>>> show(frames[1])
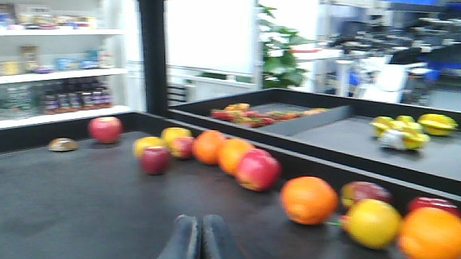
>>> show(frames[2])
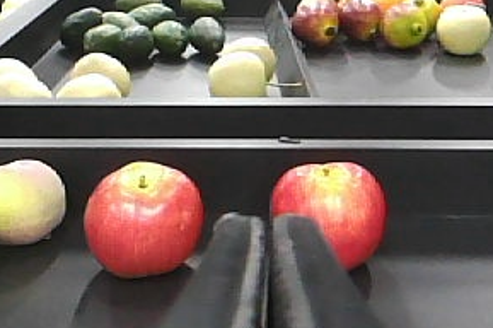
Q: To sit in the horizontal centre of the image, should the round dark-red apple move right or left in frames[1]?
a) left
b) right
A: b)
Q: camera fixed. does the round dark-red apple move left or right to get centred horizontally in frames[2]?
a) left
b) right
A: b)
